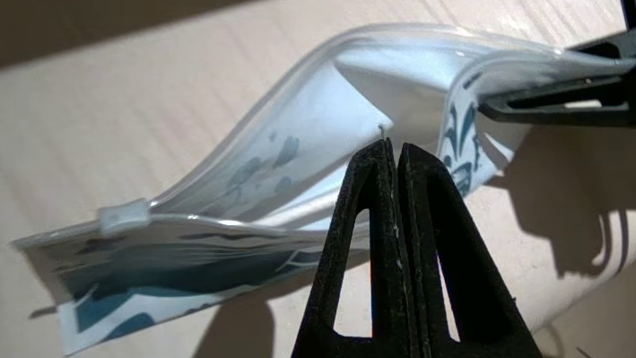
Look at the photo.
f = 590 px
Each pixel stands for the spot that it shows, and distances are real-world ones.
What's the length of the vector from the spot at (629, 122) to the spot at (621, 75)? Round it. Answer: ~2 cm
What is the distance between the camera and the spot at (633, 84)? Round it. Answer: ~22 cm
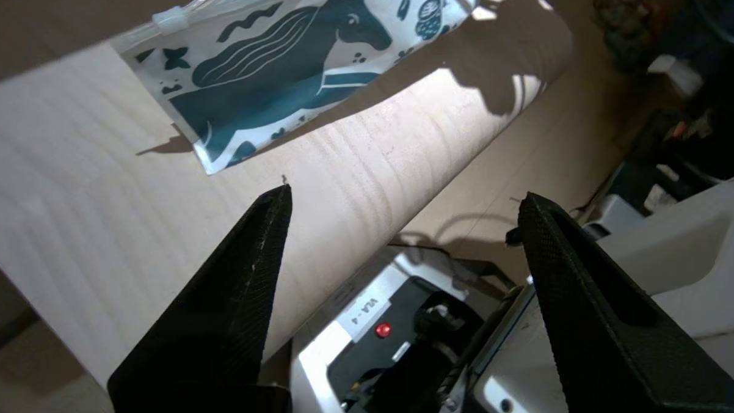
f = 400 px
What's the length of the vector from the spot at (393, 101) to the spot at (22, 277)? Round it. Answer: ~24 cm
What is the distance between the camera and the spot at (57, 212)? Round it. Answer: ~20 cm
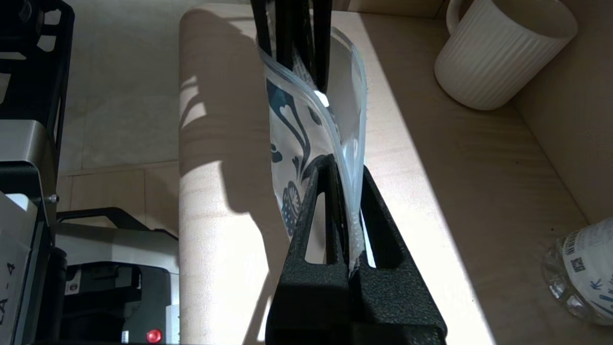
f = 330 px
What's the length of the vector from the spot at (449, 231) to the spot at (48, 242)? Round it. Answer: ~39 cm
What is the distance between the camera and the spot at (124, 32)? Round it. Answer: ~138 cm
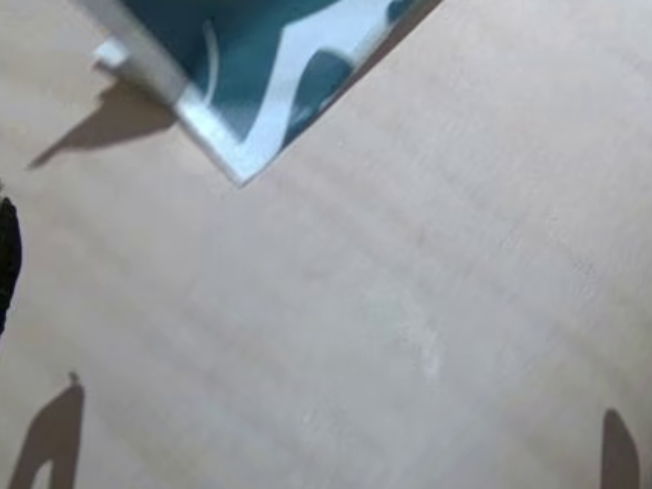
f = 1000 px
What's the length of the vector from the spot at (513, 126) to the spot at (263, 477)? Round it. Answer: ~9 cm
What is the distance between the camera and the spot at (396, 406)? Round it. Answer: ~18 cm
